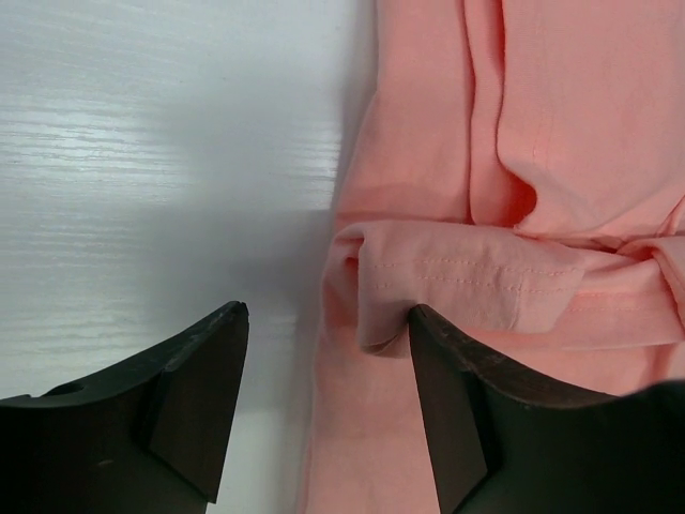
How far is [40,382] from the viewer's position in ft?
0.49

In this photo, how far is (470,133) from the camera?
0.16 m

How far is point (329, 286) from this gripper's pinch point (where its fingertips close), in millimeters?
10

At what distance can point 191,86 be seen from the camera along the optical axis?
13.9 centimetres

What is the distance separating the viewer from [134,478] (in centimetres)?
7.0

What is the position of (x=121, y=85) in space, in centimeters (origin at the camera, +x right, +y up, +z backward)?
(-7.2, 5.7, -13.3)

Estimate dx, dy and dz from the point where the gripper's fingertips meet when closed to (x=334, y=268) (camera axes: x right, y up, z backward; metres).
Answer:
(0.002, 0.014, -0.002)

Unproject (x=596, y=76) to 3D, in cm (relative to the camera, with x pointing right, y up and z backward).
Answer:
(10.0, 7.4, -16.5)

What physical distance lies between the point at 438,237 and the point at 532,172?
4.7cm

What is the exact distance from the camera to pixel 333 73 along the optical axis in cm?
15.1

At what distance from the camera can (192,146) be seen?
0.471ft

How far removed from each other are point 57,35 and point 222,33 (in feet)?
0.16

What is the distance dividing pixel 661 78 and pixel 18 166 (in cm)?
24.4

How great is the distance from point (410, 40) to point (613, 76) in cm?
8.8

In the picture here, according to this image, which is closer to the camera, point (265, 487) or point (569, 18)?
point (569, 18)

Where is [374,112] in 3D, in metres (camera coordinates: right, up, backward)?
(0.010, 0.053, -0.149)

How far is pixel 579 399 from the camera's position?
6.1 cm

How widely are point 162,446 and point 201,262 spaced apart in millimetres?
85

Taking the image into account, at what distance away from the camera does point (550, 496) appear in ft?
0.18

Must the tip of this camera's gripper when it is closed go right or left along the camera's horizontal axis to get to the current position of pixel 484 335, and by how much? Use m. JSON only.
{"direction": "right", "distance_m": 0.060}

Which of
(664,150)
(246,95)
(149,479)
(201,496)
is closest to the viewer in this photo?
(149,479)

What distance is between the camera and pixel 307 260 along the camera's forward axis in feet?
0.55

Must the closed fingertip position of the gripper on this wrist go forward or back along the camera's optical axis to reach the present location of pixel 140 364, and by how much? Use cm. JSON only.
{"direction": "back", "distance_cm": 6.1}

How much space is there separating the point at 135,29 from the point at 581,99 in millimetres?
163

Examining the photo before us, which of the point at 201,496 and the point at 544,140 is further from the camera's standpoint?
the point at 544,140

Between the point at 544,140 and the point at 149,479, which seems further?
the point at 544,140

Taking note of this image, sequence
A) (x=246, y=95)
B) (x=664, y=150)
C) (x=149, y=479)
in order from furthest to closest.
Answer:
1. (x=664, y=150)
2. (x=246, y=95)
3. (x=149, y=479)
